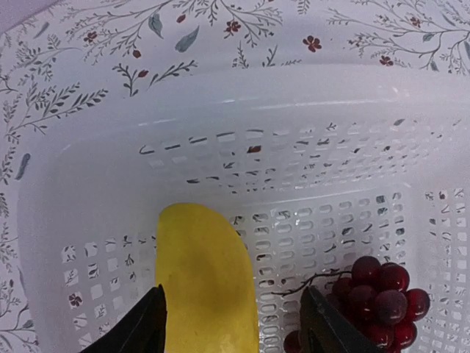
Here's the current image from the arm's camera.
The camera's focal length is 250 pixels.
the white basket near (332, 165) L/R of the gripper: right
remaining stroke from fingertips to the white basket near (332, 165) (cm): 10.0
